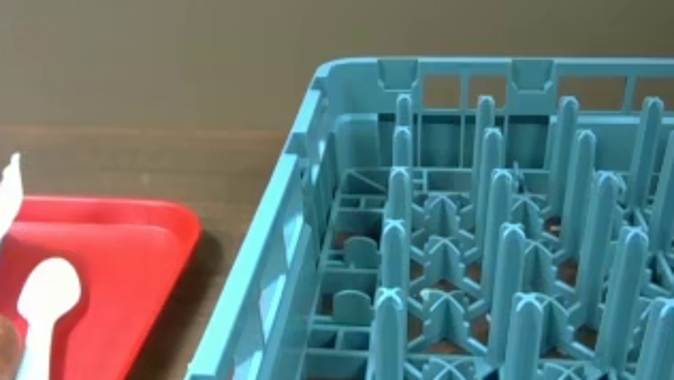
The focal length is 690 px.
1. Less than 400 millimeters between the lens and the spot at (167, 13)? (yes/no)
no
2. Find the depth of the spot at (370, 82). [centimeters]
about 49.6 centimeters
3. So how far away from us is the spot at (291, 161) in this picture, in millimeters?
about 353 millimeters
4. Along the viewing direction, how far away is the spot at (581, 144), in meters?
about 0.386 meters
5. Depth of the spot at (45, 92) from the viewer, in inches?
about 25.6 inches
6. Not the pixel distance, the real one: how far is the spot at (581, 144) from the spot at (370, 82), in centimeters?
about 16.7 centimeters
